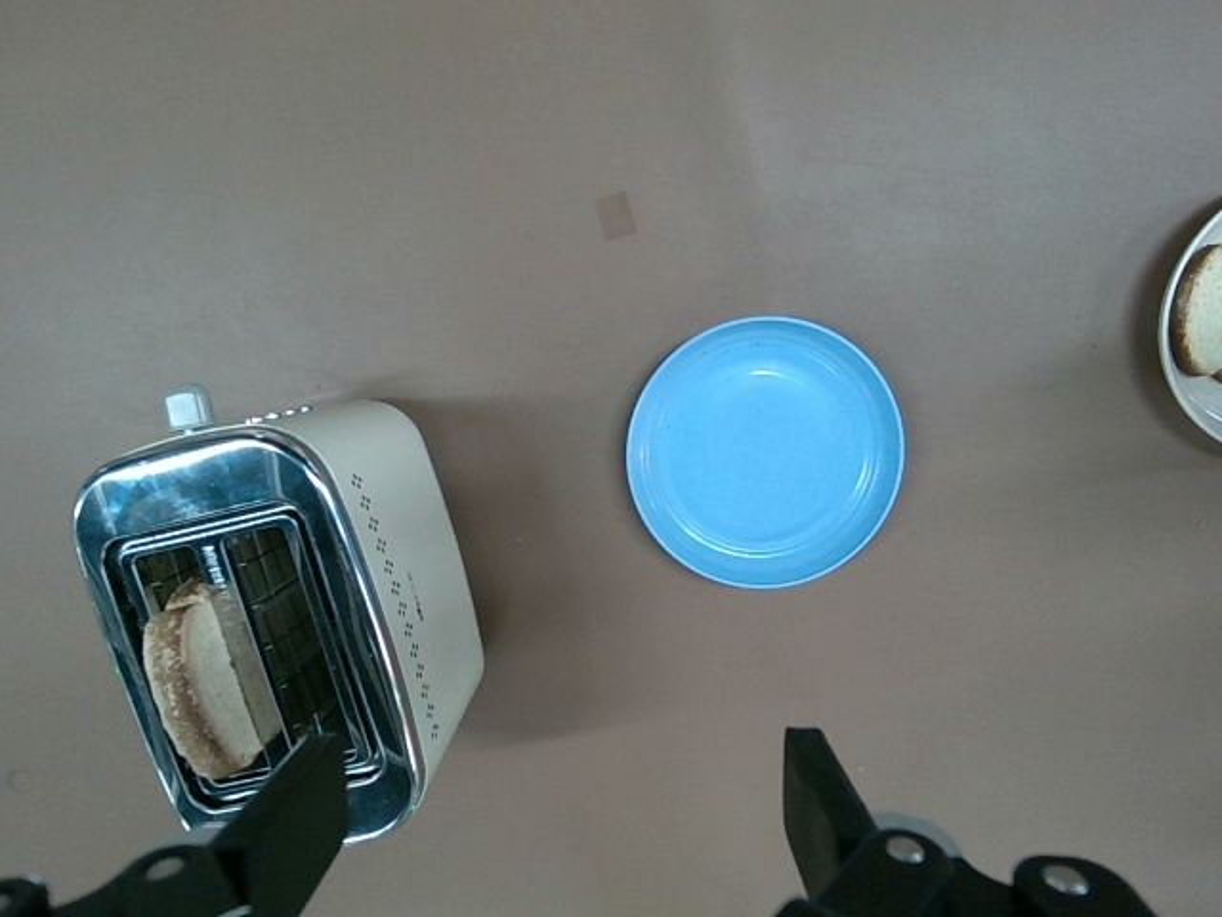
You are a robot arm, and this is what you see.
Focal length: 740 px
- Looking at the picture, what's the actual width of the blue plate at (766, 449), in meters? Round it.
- roughly 0.20 m
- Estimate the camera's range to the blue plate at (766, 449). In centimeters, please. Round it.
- roughly 55 cm
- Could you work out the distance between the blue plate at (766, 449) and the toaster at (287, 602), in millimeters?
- roughly 338 mm
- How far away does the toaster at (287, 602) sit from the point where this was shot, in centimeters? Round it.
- roughly 43 cm
